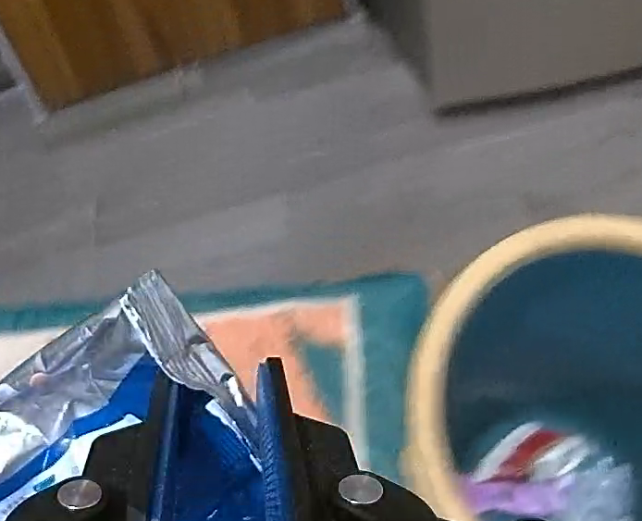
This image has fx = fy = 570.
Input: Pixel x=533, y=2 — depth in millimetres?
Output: around 727 millimetres
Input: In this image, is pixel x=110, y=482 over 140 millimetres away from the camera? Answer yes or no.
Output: no
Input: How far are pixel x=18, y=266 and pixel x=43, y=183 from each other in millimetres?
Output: around 197 millimetres
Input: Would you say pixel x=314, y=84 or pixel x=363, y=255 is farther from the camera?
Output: pixel x=314, y=84
